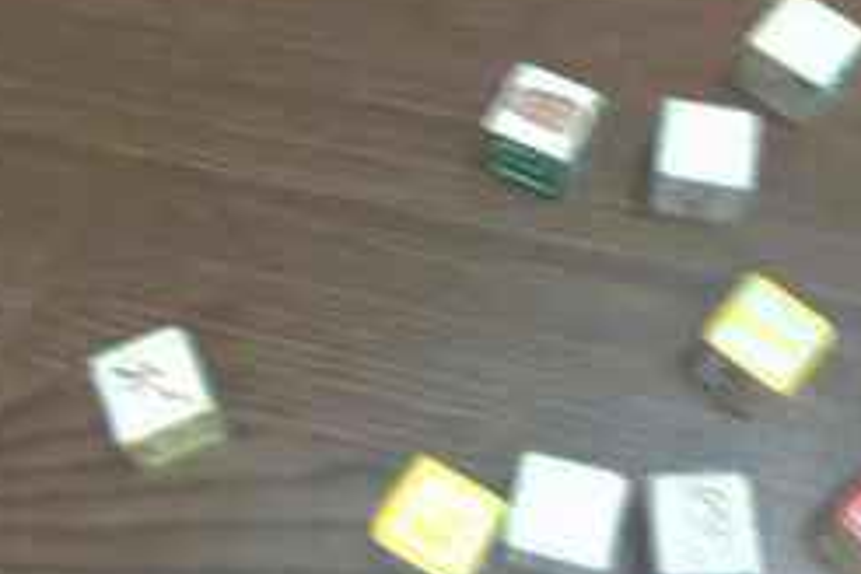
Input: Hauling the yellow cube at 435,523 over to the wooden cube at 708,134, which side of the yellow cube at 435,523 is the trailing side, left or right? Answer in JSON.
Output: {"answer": "left"}
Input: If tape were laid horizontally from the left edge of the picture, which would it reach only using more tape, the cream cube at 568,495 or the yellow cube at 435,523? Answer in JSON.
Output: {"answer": "the cream cube"}
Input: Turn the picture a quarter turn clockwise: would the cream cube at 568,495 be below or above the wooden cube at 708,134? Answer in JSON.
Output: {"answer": "above"}
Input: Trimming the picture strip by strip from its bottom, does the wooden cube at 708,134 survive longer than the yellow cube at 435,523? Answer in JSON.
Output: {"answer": "yes"}
